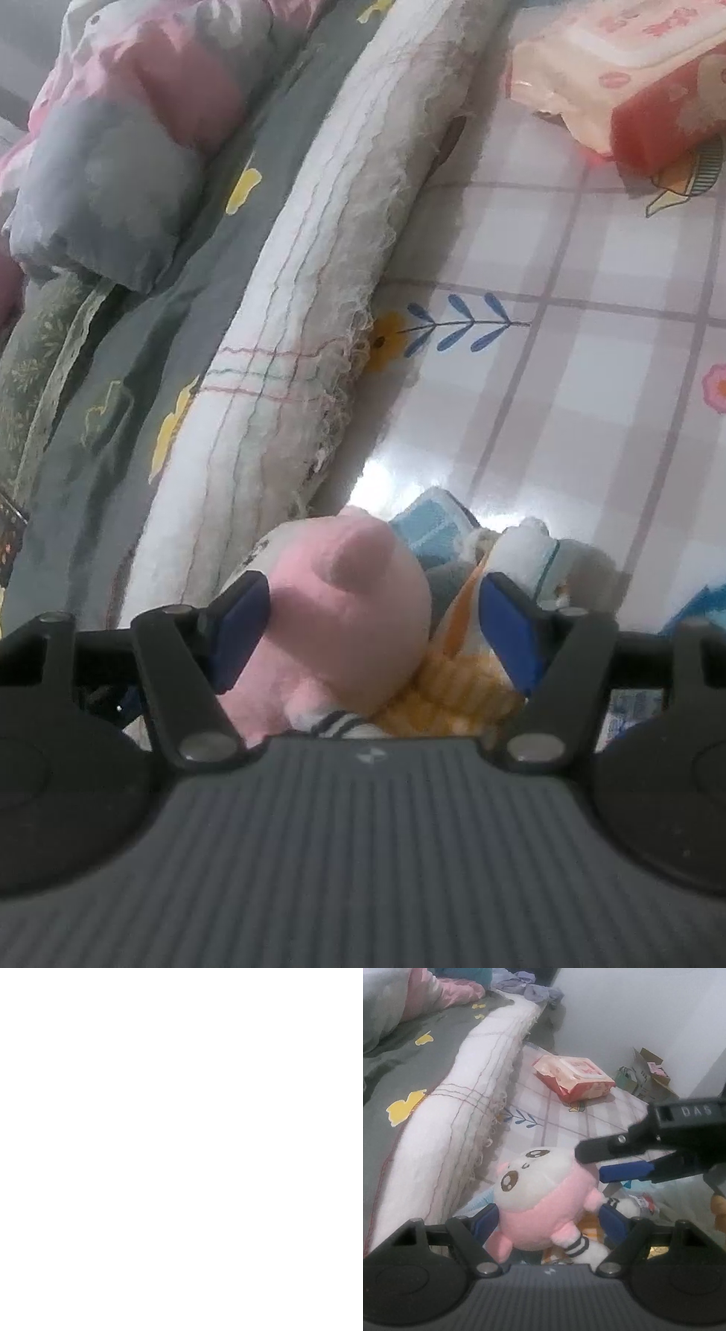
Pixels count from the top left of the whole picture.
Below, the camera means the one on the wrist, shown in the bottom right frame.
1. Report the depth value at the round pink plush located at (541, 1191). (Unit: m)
The depth is 0.142 meters.
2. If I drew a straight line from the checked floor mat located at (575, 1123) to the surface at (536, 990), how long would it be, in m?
Around 1.198 meters, point to point.
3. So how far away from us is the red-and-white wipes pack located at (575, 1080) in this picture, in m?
Close to 0.368 meters.
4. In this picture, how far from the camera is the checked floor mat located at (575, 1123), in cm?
About 36.0 centimeters from the camera.
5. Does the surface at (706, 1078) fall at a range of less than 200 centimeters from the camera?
yes
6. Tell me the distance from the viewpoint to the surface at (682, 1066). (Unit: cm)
About 142.5 centimeters.
